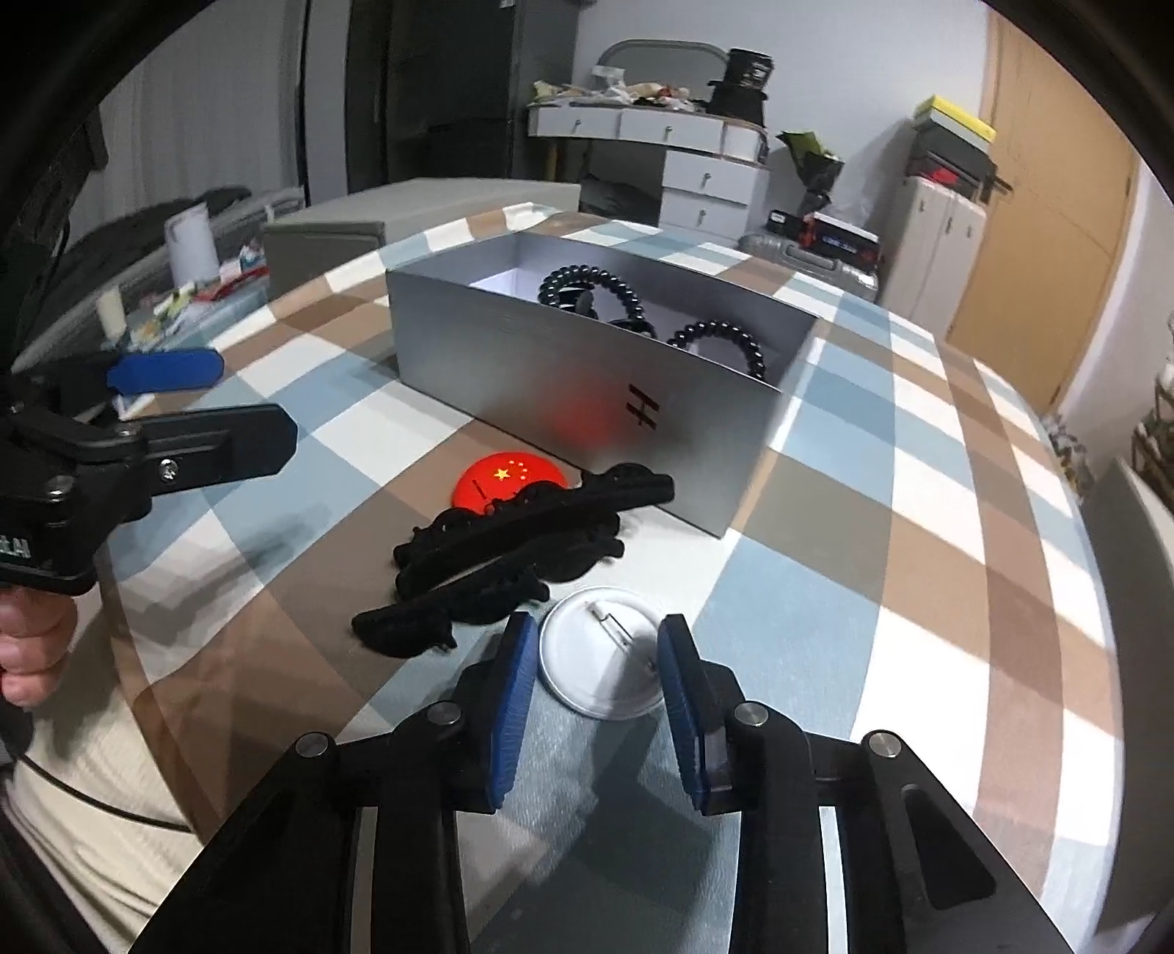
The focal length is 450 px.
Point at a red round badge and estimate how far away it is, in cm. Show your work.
Pixel: (499, 475)
Endpoints: (452, 494), (553, 463)
Span in pixels = sqrt((553 - 452)^2 + (494 - 463)^2) = 106 px
Real span: about 4.1 cm
Distance from the camera = focal length * real span / span in pixels = 450 * 4.1 / 106 = 17.4 cm
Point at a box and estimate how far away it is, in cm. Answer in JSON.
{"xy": [601, 395], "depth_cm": 15.4}
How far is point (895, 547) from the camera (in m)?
0.169
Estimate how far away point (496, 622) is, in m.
0.133
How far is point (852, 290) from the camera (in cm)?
111.9
